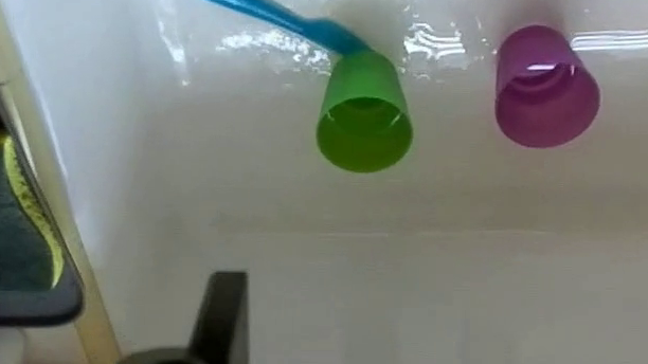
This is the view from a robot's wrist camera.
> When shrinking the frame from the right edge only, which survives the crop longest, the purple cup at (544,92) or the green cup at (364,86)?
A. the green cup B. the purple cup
A
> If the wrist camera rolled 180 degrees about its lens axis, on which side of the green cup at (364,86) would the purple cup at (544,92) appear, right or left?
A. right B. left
B
